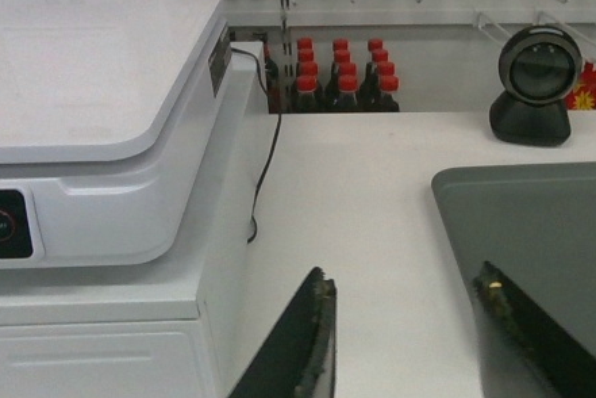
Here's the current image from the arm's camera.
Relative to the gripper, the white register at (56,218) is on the left.
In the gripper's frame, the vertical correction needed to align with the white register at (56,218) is 89 mm down.
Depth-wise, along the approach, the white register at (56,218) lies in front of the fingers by 140 mm.
